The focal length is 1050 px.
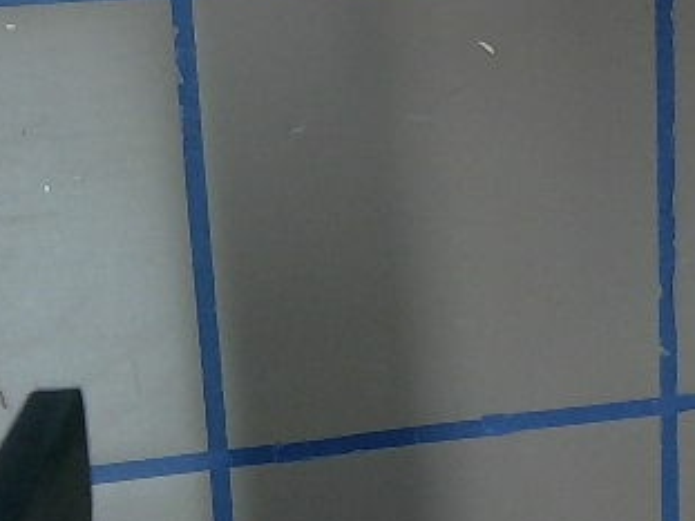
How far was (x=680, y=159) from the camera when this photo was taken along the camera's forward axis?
537 mm

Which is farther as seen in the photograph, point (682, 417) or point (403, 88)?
point (682, 417)

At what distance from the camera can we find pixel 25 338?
0.508m

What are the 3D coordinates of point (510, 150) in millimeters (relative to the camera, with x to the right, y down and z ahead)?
(81, -55, 522)

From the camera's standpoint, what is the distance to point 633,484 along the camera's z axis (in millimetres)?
577

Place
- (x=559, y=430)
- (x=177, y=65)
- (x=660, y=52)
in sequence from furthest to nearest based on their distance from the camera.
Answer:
(x=559, y=430) → (x=660, y=52) → (x=177, y=65)

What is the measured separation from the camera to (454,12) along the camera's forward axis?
500mm

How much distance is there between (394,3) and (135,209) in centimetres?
15.9

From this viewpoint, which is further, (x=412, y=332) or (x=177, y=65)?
(x=412, y=332)

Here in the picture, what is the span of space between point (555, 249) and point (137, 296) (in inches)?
8.31

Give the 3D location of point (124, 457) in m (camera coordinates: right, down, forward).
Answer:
(-0.111, 0.097, 0.530)

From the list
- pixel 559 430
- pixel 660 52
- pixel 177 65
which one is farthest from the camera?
pixel 559 430

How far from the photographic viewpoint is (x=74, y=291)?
0.506m

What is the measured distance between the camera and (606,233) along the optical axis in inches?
21.27

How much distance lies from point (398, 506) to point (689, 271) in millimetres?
194

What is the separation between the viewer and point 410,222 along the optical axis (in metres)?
0.523

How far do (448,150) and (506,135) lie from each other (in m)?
0.030

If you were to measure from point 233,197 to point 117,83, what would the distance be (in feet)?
0.255

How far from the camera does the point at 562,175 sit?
1.735ft

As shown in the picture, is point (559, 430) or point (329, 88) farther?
point (559, 430)

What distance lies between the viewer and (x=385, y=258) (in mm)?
526

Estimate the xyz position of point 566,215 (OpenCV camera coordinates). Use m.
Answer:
(0.111, -0.023, 0.535)

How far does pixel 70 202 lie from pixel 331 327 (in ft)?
0.468
